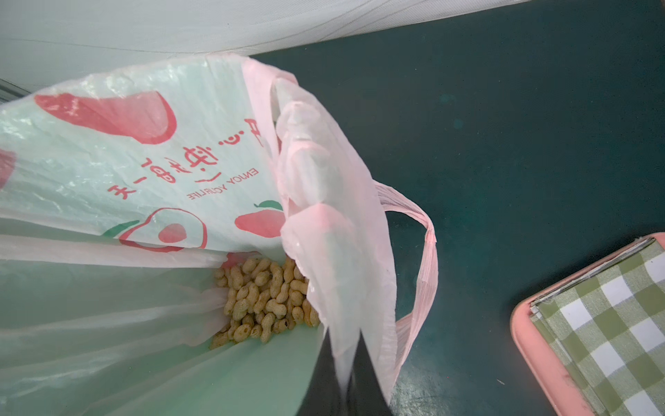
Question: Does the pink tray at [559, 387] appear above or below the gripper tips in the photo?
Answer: Below.

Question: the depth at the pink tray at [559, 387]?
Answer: ~25.5cm.

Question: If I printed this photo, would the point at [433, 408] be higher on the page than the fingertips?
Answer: No.

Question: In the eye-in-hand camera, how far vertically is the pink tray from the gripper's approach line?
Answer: 19.6cm down.

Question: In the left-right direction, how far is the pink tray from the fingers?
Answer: 23.9cm right.

